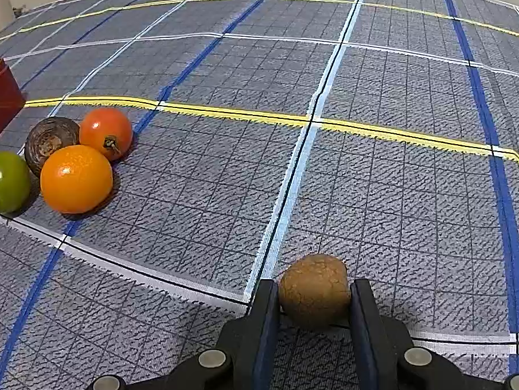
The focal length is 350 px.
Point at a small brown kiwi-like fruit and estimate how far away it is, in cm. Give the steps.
Location: (313, 283)
Edge pixels: (307, 255), (320, 329)
Size in pixels = sqrt((320 - 307)^2 + (329 - 255)^2) = 75 px
Actual size: about 2.5 cm
Distance = focal length * actual size / size in pixels = 350 * 2.5 / 75 = 11.7 cm
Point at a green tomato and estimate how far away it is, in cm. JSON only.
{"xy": [10, 195], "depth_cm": 14.2}
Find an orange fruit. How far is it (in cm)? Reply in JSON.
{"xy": [77, 180], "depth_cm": 13.8}
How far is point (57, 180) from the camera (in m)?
0.136
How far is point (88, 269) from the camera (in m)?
0.135
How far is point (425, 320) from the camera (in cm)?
12.1
